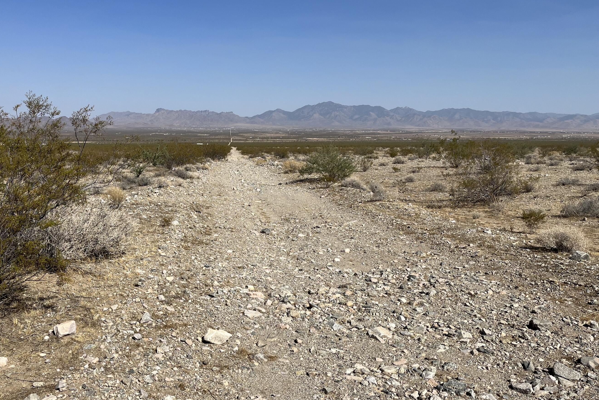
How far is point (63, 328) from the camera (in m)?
4.020
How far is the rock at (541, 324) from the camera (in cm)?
428.2
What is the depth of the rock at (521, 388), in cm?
327.1
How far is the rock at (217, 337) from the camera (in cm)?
398.0
